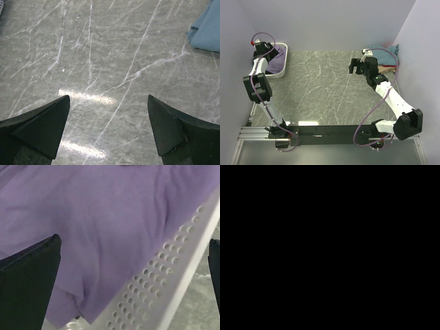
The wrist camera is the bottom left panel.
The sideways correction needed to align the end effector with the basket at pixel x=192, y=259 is 2.0 inches to the right.
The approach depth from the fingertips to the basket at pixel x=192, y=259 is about 1.4 inches.
